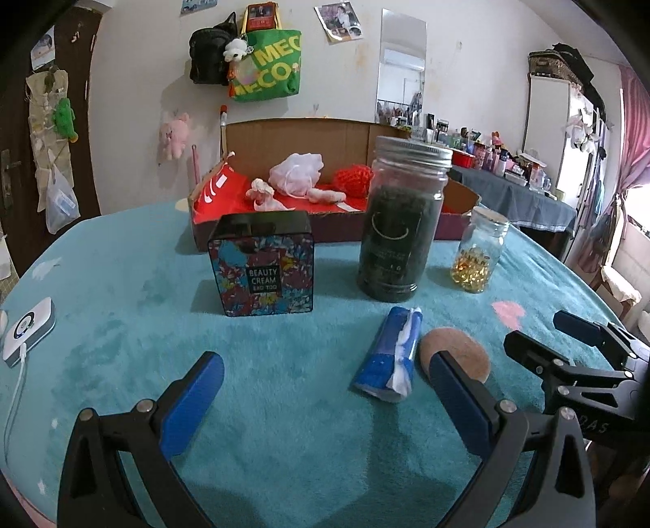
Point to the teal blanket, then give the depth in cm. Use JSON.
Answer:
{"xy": [284, 406], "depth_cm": 12.4}

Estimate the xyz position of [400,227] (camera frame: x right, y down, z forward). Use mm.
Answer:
(52, -38, 164)

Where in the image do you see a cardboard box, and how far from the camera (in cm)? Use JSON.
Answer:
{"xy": [284, 134], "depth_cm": 40.8}

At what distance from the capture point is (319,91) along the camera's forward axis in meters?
1.023

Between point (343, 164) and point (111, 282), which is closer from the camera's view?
point (111, 282)

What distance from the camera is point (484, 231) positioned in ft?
0.615

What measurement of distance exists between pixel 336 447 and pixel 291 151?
1.545ft

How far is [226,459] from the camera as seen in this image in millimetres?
94

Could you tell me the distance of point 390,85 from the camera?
1.039 meters

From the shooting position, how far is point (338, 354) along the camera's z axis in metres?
0.157

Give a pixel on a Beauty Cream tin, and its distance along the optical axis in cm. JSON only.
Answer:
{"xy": [262, 267], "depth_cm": 15.9}

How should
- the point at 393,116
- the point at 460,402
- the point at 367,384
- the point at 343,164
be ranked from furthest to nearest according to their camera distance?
the point at 393,116, the point at 343,164, the point at 367,384, the point at 460,402

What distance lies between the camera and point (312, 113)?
3.591ft

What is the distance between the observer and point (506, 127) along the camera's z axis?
3.983 ft

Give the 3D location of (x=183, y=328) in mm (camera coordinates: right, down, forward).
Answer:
(-107, 35, 162)

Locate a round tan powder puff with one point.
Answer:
(454, 354)

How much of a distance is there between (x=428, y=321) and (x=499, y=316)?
8.0 cm

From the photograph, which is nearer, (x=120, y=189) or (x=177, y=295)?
(x=177, y=295)

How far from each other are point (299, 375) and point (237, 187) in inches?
13.49

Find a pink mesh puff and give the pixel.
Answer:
(296, 173)

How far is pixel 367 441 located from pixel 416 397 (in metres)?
0.041

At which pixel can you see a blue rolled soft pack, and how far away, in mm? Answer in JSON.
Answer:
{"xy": [389, 354], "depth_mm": 139}

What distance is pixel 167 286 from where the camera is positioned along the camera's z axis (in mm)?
201
